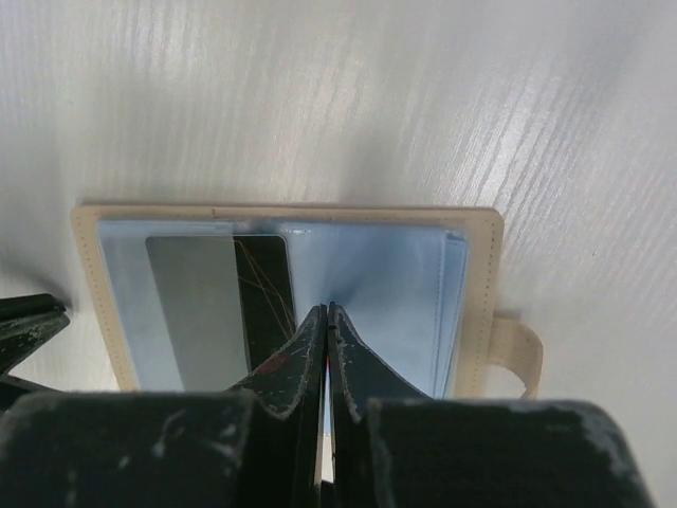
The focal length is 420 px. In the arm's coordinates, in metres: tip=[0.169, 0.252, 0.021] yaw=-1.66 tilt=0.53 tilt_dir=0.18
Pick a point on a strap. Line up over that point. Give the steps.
Strap: at (515, 348)
Going straight down, the gripper lands at: (333, 298)
Offset right in the picture: about 0.071 m
Offset up in the picture: about -0.016 m
Picture right, in the arm's axes = (cos(yaw), sin(yaw)) = (cos(-1.66), sin(-1.66)) = (-0.089, -0.996)
Picture up, in the arm's axes = (-sin(yaw), cos(yaw)) = (0.996, -0.089)
Move = offset right * picture right + offset up * picture up = 0.071 * (-0.089, -0.996) + (-0.016) * (0.996, -0.089) = (-0.022, -0.069) m
New position = tip + move = (0.169, 0.252) + (-0.022, -0.069) = (0.147, 0.183) m
Distance to move = sqrt((-0.022)^2 + (-0.069)^2) = 0.072 m
Already lined up (within 0.02 m)? 0.072 >= 0.02, so no
